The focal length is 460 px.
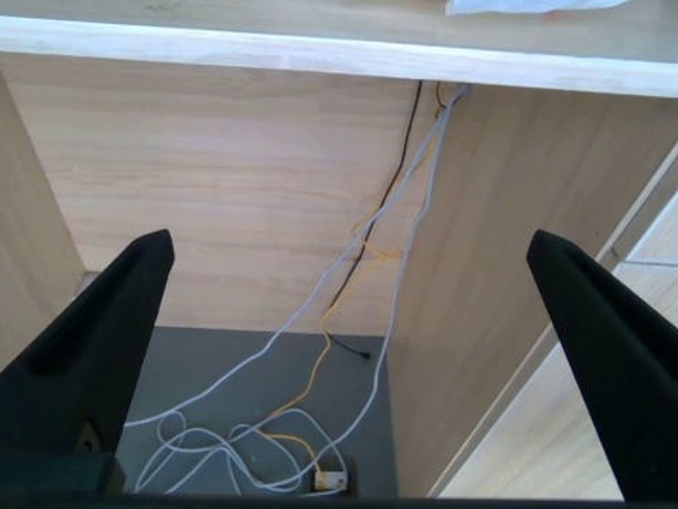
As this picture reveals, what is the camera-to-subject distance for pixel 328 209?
3.087 feet

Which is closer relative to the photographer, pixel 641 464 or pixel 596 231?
pixel 641 464

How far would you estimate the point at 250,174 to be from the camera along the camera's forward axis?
880mm

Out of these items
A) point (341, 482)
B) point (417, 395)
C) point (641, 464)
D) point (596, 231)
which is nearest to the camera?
point (641, 464)

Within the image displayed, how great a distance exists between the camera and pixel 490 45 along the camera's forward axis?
26.2cm

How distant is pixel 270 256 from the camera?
3.397 ft

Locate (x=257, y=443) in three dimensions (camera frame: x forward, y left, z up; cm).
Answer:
(104.4, 18.7, -43.5)

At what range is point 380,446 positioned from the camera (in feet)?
3.496

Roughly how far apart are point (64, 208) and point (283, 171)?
0.476 meters

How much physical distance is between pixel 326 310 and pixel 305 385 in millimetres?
192

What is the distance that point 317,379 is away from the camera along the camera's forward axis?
1.149 metres

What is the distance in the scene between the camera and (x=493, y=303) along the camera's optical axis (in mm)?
580

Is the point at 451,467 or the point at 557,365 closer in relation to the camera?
the point at 557,365

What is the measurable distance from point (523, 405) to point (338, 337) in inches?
28.47

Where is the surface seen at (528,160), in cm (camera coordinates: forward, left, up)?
(51.4, -20.6, 10.2)

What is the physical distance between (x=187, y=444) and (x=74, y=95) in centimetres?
76.0

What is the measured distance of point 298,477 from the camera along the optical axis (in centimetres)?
100.3

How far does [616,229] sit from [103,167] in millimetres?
844

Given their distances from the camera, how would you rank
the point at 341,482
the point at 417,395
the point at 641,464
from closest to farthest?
the point at 641,464 < the point at 417,395 < the point at 341,482

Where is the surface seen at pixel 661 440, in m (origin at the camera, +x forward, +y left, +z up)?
(0.082, -0.056, -0.033)

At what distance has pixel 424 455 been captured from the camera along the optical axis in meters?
0.840

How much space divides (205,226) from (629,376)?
0.951 meters

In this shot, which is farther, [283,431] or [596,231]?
[283,431]
